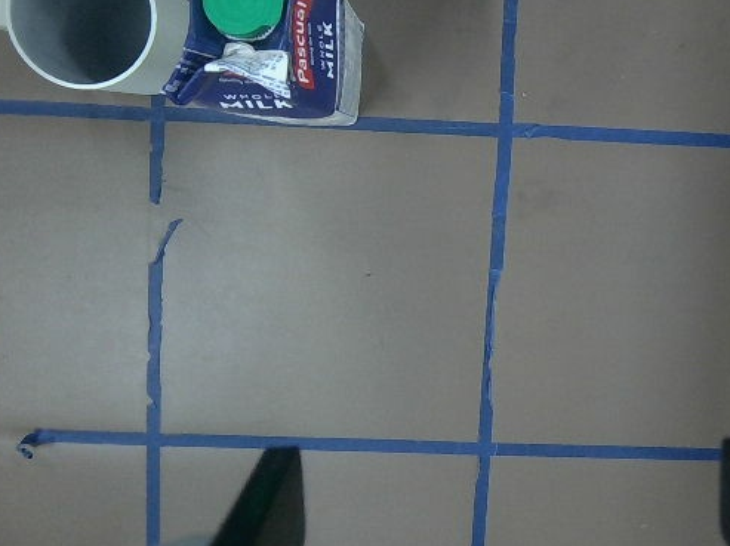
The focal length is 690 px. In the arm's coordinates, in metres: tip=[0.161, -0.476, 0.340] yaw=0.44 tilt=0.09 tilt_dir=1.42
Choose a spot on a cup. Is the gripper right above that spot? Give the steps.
Cup: at (83, 17)
Going straight down, the gripper lands at: (451, 269)
Offset right in the image ≈ -0.241 m
Offset up in the image ≈ 0.180 m
Image right, in the arm's axes = (cos(yaw), sin(yaw)) = (cos(0.44), sin(0.44)) = (0.905, 0.426)
Image up, in the arm's axes = (-sin(yaw), cos(yaw)) = (-0.426, 0.905)
Move = offset right × image right + offset up × image up = -0.241 × (0.905, 0.426) + 0.180 × (-0.426, 0.905) = (-0.295, 0.060) m
New position = tip + move = (0.161, -0.476) + (-0.295, 0.060) = (-0.134, -0.416) m
Length of the move = √((-0.295)² + 0.060²) = 0.301 m
Lined up (within 0.02 m)? 0.301 ≥ 0.02, so no
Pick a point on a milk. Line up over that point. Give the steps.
Milk: at (270, 33)
Going straight down, the gripper lands at: (451, 269)
Offset right in the image ≈ -0.083 m
Offset up in the image ≈ 0.131 m
Image right, in the arm's axes = (cos(yaw), sin(yaw)) = (cos(0.44), sin(0.44)) = (0.905, 0.426)
Image up, in the arm's axes = (-sin(yaw), cos(yaw)) = (-0.426, 0.905)
Move = offset right × image right + offset up × image up = -0.083 × (0.905, 0.426) + 0.131 × (-0.426, 0.905) = (-0.131, 0.083) m
New position = tip + move = (0.161, -0.476) + (-0.131, 0.083) = (0.030, -0.393) m
Length of the move = √((-0.131)² + 0.083²) = 0.155 m
Lined up before the move (within 0.02 m)? 0.155 ≥ 0.02, so no
